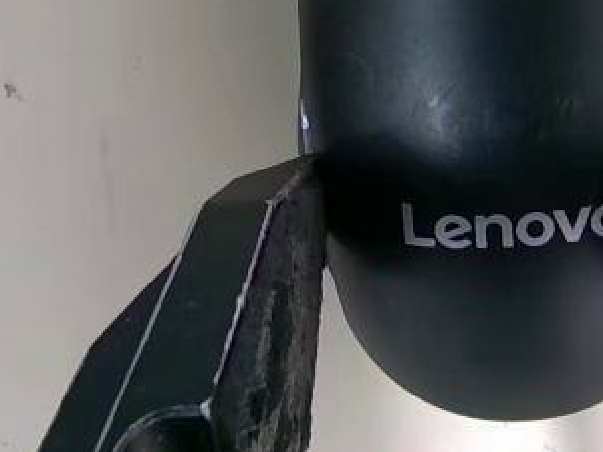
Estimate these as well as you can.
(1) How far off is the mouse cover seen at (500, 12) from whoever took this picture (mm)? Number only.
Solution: 82
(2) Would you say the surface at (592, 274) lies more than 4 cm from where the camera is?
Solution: Yes
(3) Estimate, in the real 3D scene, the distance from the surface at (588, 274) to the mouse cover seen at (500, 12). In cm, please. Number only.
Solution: 3.1
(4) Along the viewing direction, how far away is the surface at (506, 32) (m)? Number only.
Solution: 0.082
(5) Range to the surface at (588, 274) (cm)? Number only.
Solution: 8.6
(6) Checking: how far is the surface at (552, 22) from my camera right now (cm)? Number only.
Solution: 8.1
